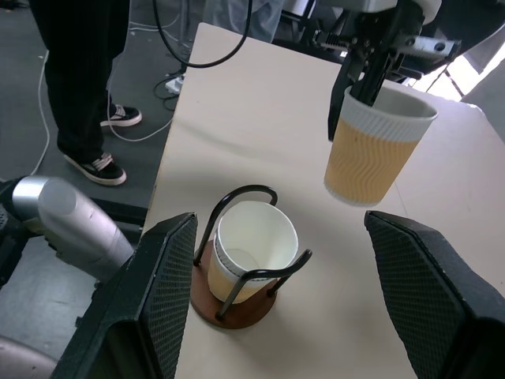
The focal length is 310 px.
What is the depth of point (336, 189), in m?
0.280
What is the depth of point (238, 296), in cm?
28.9
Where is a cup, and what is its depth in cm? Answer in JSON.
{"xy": [375, 140], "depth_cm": 23.3}
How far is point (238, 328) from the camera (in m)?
0.319
